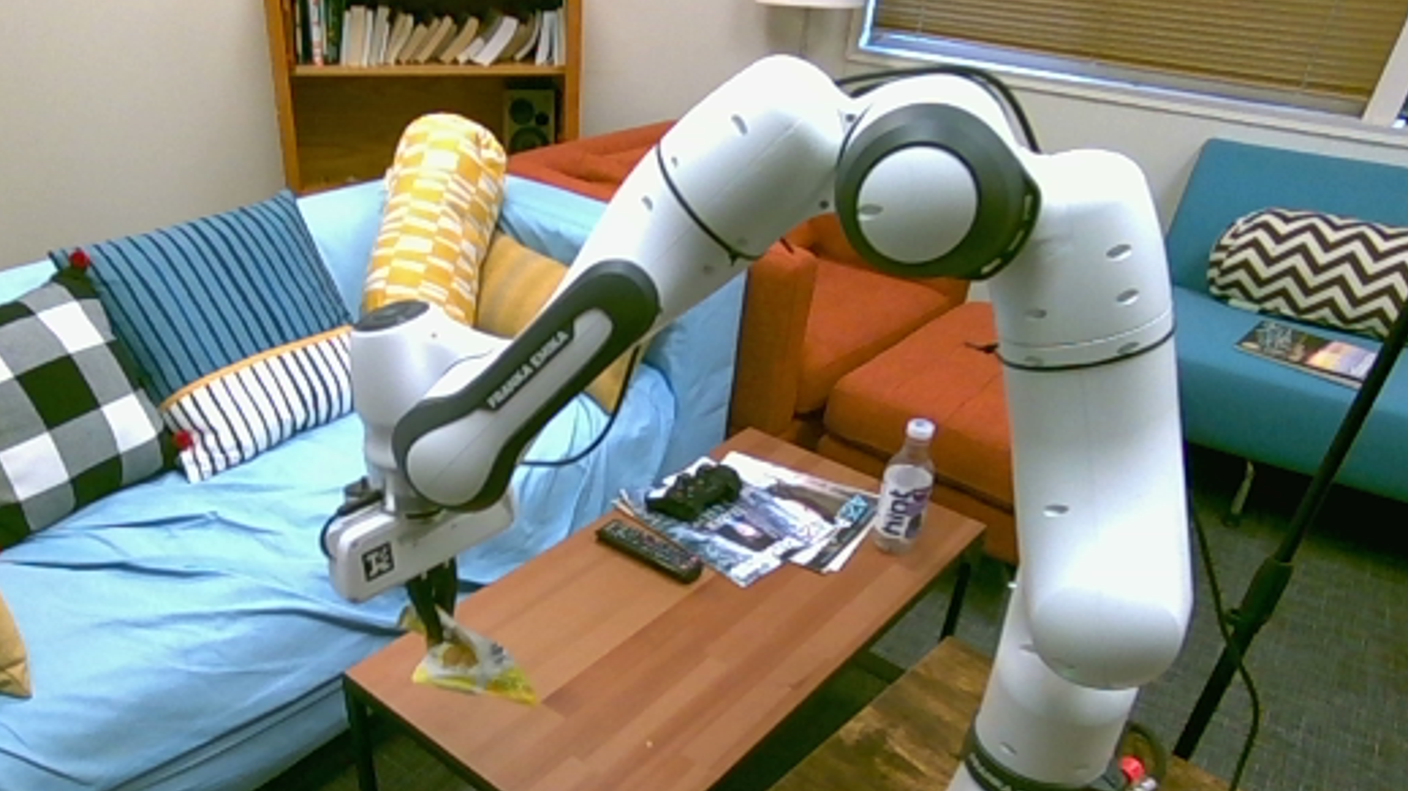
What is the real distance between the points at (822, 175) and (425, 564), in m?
0.504
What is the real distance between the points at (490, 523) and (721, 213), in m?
0.430
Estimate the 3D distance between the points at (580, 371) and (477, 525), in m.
0.303
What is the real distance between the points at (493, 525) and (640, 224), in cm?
39.1
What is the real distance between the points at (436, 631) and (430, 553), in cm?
9.7
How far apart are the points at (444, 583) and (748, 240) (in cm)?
47.0
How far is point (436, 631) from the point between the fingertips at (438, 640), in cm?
2.4
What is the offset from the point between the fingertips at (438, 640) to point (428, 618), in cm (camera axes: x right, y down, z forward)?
-0.7, -2.5, -3.7
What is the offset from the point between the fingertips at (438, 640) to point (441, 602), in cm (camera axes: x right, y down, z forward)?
0.6, -4.1, -3.3
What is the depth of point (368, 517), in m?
0.981
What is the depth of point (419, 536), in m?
1.016
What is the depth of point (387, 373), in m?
0.902
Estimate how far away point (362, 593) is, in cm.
99.1
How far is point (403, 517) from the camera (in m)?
0.991
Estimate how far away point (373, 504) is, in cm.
97.7
